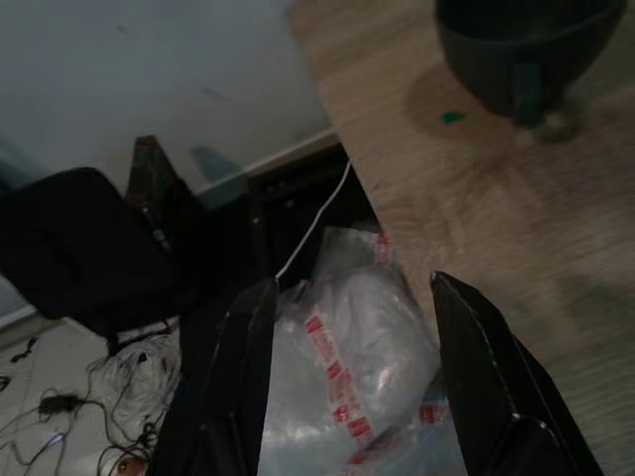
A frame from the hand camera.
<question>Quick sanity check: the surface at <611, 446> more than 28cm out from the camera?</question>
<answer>no</answer>
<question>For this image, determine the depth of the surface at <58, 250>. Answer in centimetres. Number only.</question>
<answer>91.0</answer>
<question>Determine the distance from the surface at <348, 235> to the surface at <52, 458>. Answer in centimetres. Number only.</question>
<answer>91.5</answer>
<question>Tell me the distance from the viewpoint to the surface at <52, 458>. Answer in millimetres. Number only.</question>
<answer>991</answer>
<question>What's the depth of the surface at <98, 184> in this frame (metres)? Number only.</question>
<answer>0.817</answer>
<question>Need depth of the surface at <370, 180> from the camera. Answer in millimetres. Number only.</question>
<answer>259</answer>
